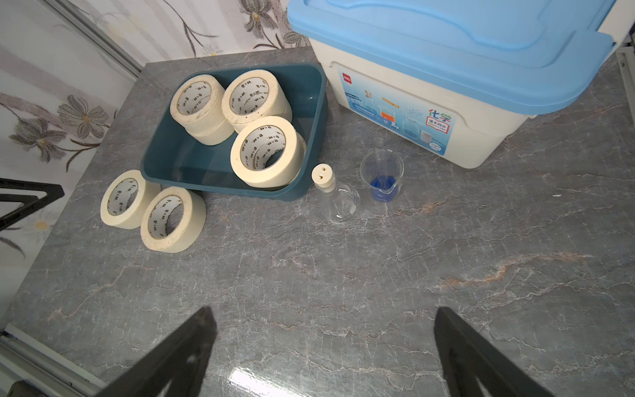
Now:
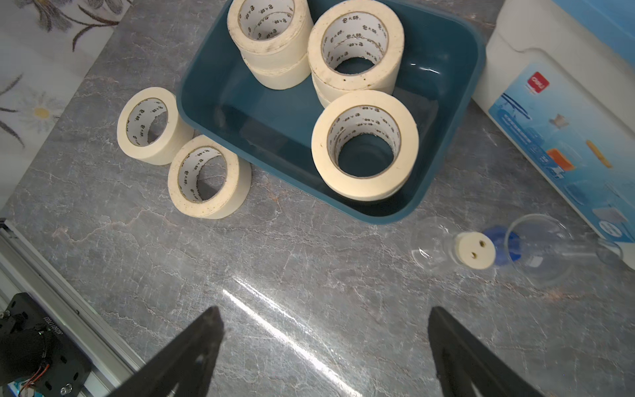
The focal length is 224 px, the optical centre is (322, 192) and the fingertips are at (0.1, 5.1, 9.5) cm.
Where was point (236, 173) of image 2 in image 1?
[190, 206]
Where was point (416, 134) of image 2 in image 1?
[294, 131]
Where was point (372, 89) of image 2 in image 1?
[264, 116]
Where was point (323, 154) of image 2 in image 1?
[239, 164]
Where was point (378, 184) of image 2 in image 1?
[276, 168]
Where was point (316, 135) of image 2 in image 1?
[232, 154]
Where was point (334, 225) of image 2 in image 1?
[270, 220]
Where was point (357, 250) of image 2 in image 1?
[289, 231]
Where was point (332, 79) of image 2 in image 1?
[239, 119]
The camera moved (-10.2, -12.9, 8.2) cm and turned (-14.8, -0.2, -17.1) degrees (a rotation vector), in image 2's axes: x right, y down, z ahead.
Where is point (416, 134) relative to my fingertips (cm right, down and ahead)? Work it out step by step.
Same point in image 1: (294, 131)
Lens distortion: small
Without the rotation = (294, 131) rotated by (14.8, 0.2, 17.1) degrees = (322, 57)
Disparity in x = 322 - 416 = -94 px
Pixels from centre = 322 - 322 = 0 px
Depth = (focal length * move right - pixels from centre * move ahead) / disparity = (224 * (-10.2) - 0 * 8.2) / (-94) = (-2284.8 - 0) / (-94) = -2284.8 / (-94) = 24.3 cm
Right of the camera ~ 10.1 cm
Down from the camera ~ -5.9 cm
Offset = (right, down, depth) - fingertips = (10.1, -5.9, 24.3) - (0.1, 5.1, 9.5) = (10.0, -11.0, 14.8) cm
Between the fingers? no
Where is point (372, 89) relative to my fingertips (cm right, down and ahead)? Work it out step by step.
Same point in image 1: (264, 116)
Lens distortion: small
Without the rotation = (264, 116) rotated by (14.8, 0.2, 17.1) degrees = (294, 28)
Disparity in x = 294 - 372 = -78 px
Pixels from centre = 294 - 322 = -28 px
Depth = (focal length * move right - pixels from centre * move ahead) / disparity = (224 * (-10.2) - (-28) * 8.2) / (-78) = (-2284.8 - (-229.6)) / (-78) = -2055.2 / (-78) = 26.3 cm
Right of the camera ~ 5.8 cm
Down from the camera ~ -11.4 cm
Offset = (right, down, depth) - fingertips = (5.8, -11.4, 26.3) - (0.1, 5.1, 9.5) = (5.7, -16.5, 16.8) cm
Between the fingers? no
